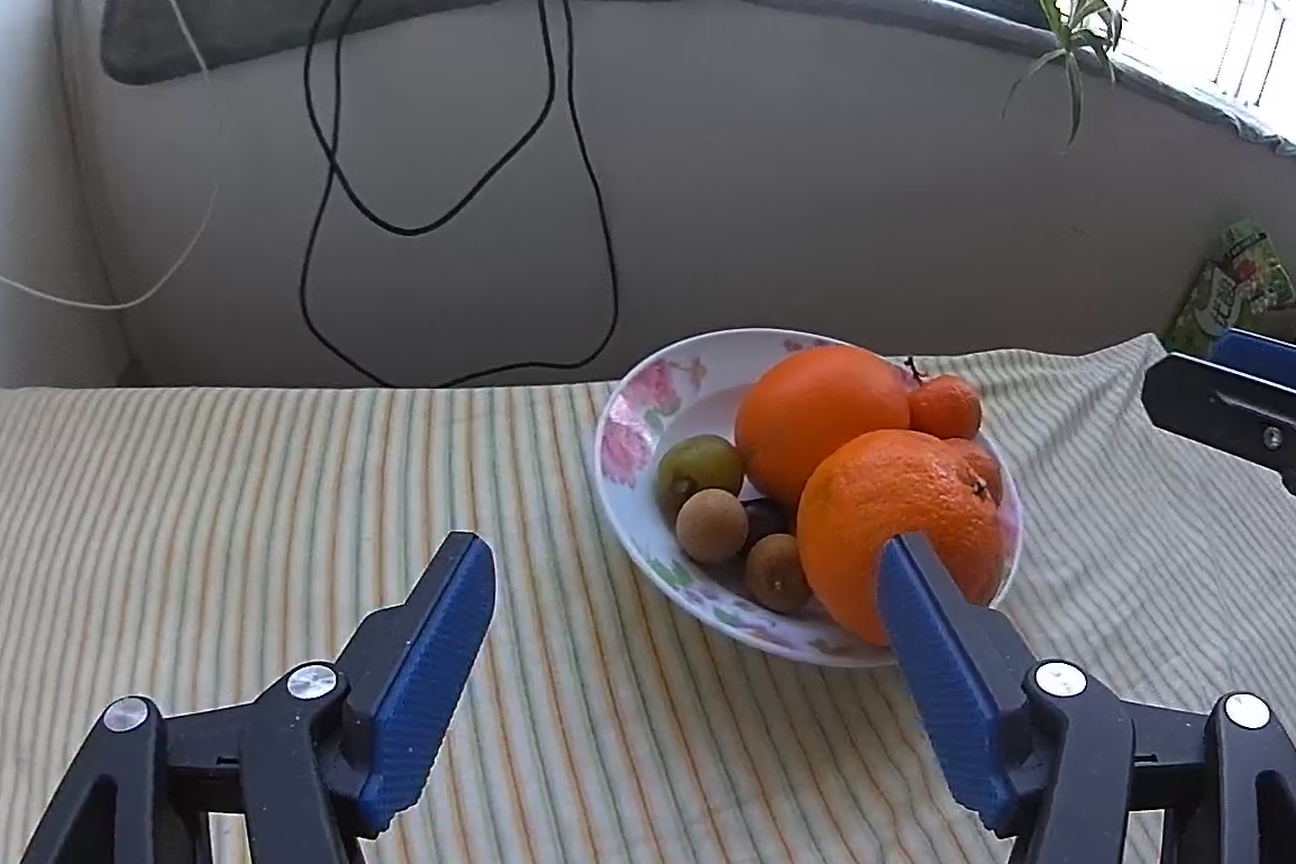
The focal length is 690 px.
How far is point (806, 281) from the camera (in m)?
0.586
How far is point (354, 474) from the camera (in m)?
0.264
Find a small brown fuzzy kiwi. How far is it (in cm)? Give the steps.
Pixel: (709, 526)
Opposite edges: (695, 493), (728, 559)
Apparent size = √((728 − 695)² + (559 − 493)²) = 74 px
True size ≈ 2.6 cm
Depth = focal length × true size / apparent size = 690 × 2.6 / 74 = 24.2 cm
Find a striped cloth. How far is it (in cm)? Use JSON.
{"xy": [665, 830], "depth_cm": 17.7}
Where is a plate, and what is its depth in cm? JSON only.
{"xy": [690, 389], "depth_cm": 31.1}
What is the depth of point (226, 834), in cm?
13.9
